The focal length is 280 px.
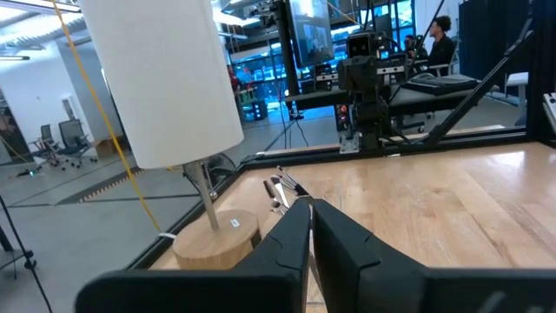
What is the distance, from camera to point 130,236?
2.498 m

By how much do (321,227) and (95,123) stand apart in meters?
6.317

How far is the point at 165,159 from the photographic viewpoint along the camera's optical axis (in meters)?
0.346

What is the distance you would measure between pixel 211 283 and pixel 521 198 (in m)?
0.551

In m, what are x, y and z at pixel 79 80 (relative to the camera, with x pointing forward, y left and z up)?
(5.092, 3.670, 1.435)

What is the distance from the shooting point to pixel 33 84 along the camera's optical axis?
4.838 meters

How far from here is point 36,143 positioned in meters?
4.867

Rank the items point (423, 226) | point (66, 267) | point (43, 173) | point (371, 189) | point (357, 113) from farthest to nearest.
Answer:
point (43, 173)
point (66, 267)
point (357, 113)
point (371, 189)
point (423, 226)

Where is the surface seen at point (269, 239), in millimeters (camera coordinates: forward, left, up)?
(72, 3, -20)

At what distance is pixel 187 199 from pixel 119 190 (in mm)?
1433

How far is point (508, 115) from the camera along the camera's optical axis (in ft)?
9.833

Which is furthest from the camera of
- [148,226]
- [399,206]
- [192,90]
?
[148,226]

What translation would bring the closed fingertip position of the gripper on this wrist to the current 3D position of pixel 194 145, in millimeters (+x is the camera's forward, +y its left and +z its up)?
(239, 117, 36)

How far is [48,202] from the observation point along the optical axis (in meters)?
3.757

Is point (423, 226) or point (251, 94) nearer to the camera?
point (423, 226)

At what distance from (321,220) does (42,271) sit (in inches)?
118.47

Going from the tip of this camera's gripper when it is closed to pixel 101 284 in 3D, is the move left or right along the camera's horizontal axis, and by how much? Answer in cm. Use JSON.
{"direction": "left", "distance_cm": 3.3}

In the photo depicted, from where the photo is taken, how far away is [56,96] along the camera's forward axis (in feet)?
16.355

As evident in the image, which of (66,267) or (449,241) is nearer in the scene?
(449,241)

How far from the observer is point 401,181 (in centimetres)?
56.6

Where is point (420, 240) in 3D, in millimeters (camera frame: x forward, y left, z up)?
(386, -194, -112)

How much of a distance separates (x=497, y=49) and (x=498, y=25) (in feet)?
0.930

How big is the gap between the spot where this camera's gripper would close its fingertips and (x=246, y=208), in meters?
0.499

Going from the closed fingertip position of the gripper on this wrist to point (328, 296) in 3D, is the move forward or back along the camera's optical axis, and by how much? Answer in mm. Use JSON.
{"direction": "back", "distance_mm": 30}

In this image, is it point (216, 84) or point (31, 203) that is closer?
point (216, 84)

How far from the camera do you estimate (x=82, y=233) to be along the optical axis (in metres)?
2.761

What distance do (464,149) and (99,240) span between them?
9.557 ft
